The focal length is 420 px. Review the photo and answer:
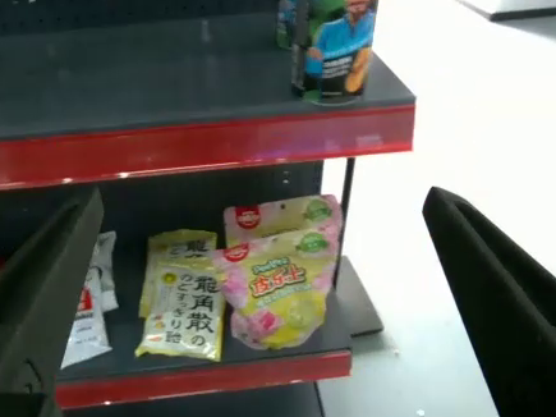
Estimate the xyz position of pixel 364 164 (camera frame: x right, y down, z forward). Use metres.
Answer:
(0.364, -0.187, 1.856)

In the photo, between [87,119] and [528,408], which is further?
[87,119]

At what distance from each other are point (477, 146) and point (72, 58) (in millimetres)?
1881

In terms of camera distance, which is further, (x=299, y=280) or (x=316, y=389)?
(x=316, y=389)

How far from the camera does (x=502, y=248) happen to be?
0.105 m

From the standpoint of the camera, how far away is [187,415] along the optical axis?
3.215 ft

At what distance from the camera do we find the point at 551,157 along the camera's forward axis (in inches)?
76.60

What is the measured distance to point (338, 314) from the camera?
0.731 m

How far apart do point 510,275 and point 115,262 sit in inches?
30.42

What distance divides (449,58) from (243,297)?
2388 mm

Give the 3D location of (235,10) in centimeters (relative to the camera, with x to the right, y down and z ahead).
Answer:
(-5.9, -27.0, 57.4)

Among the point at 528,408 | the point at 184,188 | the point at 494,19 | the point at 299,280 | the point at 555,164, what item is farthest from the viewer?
the point at 494,19

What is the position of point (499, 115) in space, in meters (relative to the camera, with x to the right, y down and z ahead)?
(1.047, -0.443, 2.150)

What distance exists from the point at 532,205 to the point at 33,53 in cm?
179.7

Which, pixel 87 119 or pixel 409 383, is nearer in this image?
pixel 87 119

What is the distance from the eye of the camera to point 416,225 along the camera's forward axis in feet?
5.343

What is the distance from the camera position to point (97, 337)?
2.102 feet

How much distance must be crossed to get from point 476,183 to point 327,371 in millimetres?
1389

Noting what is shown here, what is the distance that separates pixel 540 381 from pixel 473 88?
8.211 feet

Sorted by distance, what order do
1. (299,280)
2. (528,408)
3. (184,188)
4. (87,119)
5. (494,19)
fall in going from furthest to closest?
(494,19) → (184,188) → (299,280) → (87,119) → (528,408)

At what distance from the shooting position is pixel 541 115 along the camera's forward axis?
216.3 cm

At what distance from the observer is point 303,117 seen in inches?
14.69

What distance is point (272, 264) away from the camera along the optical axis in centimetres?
59.1
